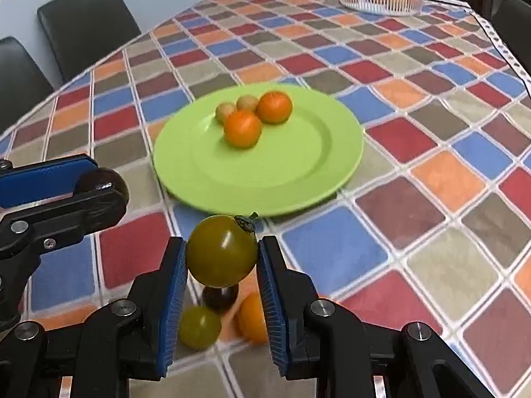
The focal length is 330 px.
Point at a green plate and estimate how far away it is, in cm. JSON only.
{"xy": [301, 159], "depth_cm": 32.8}
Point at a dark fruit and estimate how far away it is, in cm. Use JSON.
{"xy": [215, 298], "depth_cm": 20.9}
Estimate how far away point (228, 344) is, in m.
0.20
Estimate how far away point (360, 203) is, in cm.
27.8
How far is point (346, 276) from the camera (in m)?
0.23
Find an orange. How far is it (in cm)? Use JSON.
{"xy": [242, 128], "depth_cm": 34.0}
